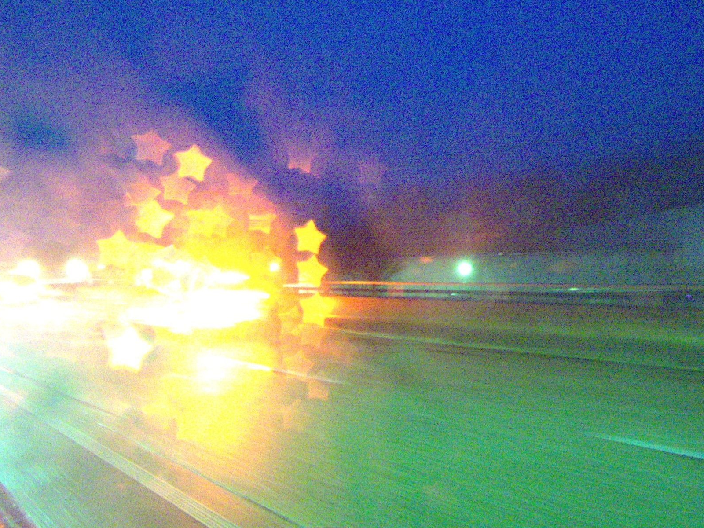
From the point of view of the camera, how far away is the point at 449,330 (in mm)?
8547

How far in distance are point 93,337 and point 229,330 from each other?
369cm

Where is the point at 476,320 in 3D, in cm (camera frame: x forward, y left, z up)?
(822, -229, -101)

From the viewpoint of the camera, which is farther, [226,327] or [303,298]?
[303,298]

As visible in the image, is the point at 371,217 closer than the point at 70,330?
No

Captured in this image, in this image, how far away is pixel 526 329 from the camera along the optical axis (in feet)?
25.2

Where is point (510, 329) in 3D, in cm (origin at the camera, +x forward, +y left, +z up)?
(782, -276, -111)

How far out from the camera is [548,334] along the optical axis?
746 centimetres

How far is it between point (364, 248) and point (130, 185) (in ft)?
82.2

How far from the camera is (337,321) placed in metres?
10.2

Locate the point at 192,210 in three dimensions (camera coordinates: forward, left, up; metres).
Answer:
(19.09, 7.03, 2.30)

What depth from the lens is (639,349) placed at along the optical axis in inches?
262

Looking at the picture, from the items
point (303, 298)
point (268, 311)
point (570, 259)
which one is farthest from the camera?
point (570, 259)

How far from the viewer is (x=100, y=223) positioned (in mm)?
31098

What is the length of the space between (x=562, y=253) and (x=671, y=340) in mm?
60465

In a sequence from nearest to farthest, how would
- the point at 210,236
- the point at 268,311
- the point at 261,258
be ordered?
1. the point at 268,311
2. the point at 261,258
3. the point at 210,236

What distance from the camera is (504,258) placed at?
2486 inches

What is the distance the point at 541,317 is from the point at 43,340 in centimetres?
1036

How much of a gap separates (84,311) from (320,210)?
47.3 ft

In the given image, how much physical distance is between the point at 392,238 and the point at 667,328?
119 feet

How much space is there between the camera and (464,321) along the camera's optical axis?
8376 mm

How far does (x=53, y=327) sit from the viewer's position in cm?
1217

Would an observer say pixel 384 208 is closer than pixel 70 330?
No
